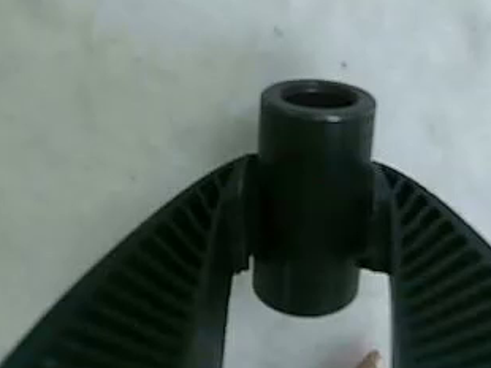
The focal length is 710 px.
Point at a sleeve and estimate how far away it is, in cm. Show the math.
Position in the image: (315, 132)
Edges: (316, 80), (316, 316)
Size in pixels = 316 - 80 = 236 px
Actual size ≈ 4.0 cm
Distance = focal length · actual size / size in pixels = 710 · 4.0 / 236 = 12.0 cm
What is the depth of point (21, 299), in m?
0.137
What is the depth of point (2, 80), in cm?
13.2
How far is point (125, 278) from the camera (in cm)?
9.9
